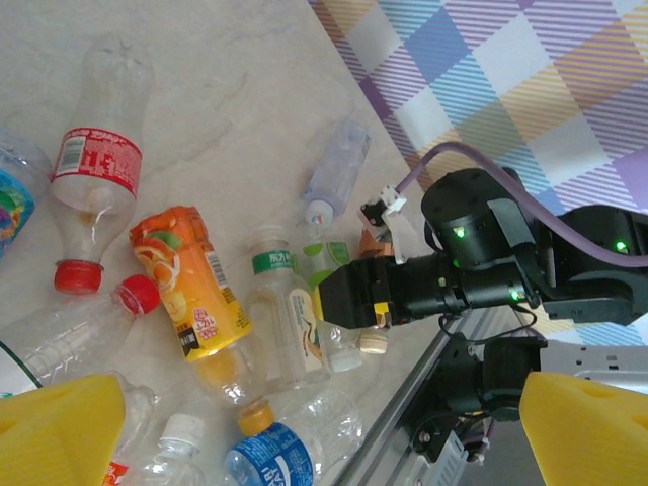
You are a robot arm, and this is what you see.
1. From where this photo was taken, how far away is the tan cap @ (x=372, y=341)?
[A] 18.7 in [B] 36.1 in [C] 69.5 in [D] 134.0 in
A
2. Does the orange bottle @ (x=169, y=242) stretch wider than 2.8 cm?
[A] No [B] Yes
B
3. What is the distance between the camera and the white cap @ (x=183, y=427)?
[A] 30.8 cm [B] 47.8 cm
A
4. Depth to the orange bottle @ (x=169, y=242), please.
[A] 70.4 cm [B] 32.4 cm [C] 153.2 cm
B
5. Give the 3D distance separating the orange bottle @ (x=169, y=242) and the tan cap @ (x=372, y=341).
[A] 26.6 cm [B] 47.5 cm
A
